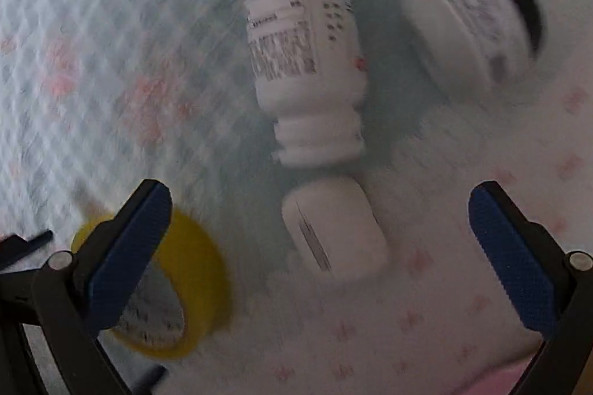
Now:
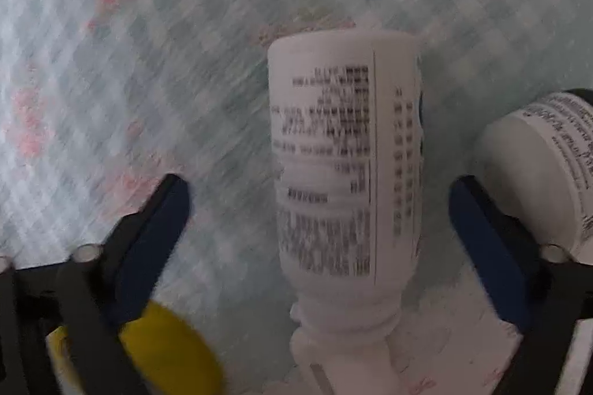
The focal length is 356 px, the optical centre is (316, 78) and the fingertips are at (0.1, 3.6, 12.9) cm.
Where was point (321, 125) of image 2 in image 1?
out of view
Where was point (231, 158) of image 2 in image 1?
[221, 47]
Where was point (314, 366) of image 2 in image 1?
[303, 227]
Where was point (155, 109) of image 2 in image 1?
[164, 24]
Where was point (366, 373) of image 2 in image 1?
[352, 228]
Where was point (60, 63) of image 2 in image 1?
[89, 14]
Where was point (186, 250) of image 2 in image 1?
[189, 137]
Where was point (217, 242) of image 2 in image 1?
[215, 121]
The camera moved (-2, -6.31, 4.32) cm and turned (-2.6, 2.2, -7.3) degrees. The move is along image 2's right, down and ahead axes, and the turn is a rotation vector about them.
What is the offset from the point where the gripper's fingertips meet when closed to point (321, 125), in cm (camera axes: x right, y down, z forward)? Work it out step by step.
In image 1: out of view, so can't triangulate
Depth by eye ≈ 9.9 cm
Right of the camera = (x − centre x) × depth / focal length = (321 − 316) × 9.9 / 356 = 0.1 cm
Down from the camera = (y − centre y) × depth / focal length = (125 − 78) × 9.9 / 356 = 1.3 cm
From the fingertips = (right, down, depth) − fingertips = (0.1, 1.3, 9.9) − (0.1, 3.6, 12.9) = (0.0, -2.3, -3.0) cm
Would closing now pinch that exact spot? no
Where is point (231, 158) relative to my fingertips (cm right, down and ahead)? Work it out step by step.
In image 1: (221, 47)
Lens distortion: small
Without the rotation = (221, 47) rotated by (2.6, -2.2, 7.3) degrees = (211, 17)
Parallax in y = 17 − 158 = -141 px
Pixels from centre = 17 − 78 = -61 px
Depth = (focal length × move down − pixels from centre × move ahead) / parallax = (356 × (-6.31) − (-61) × 4.32) / (-141) = (-2246.36 − (-263.52)) / (-141) = -1982.84 / (-141) = 14.1 cm
Right of the camera ≈ -3.5 cm
Down from the camera ≈ 3.3 cm
From the fingertips = (right, down, depth) − fingertips = (-3.5, 3.3, 14.1) − (0.1, 3.6, 12.9) = (-3.6, -0.3, 1.2) cm
Would closing now pinch that exact spot? maybe
